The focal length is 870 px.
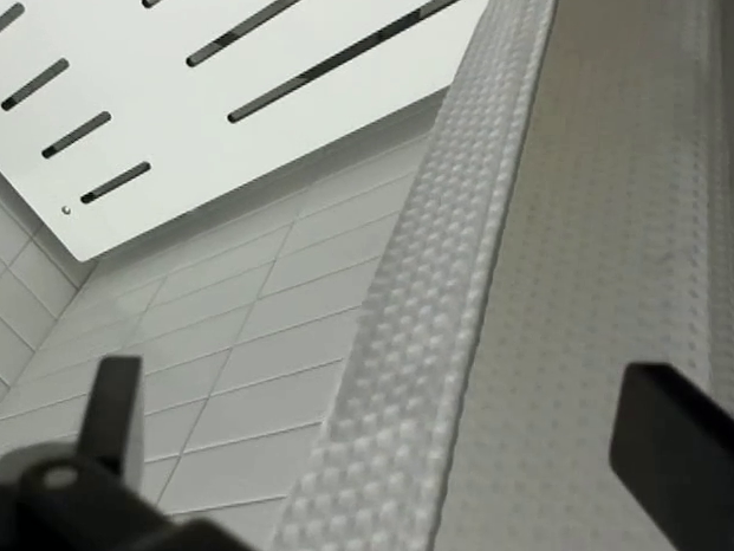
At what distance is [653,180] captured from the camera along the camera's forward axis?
0.413 meters

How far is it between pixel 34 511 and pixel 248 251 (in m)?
1.028

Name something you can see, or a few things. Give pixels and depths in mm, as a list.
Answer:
- curtain (598,226): 379 mm

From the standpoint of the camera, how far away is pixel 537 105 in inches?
16.65

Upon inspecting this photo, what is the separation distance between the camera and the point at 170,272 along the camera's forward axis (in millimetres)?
1219

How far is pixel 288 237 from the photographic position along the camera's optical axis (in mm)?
1080

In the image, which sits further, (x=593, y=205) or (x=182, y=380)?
(x=182, y=380)

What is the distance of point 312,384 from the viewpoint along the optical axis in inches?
30.92

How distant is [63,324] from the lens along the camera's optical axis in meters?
1.310

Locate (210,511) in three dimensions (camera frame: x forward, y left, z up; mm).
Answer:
(712, 130, -198)

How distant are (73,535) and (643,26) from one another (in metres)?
0.500

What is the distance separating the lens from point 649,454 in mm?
159

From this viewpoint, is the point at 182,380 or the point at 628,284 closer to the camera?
the point at 628,284

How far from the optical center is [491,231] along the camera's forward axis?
0.308 meters

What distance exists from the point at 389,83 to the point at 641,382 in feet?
3.028

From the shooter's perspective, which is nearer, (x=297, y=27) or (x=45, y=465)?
(x=45, y=465)

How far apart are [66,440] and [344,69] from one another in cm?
55.0

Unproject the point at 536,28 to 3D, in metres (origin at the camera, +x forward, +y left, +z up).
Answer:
(0.423, -0.076, 0.114)
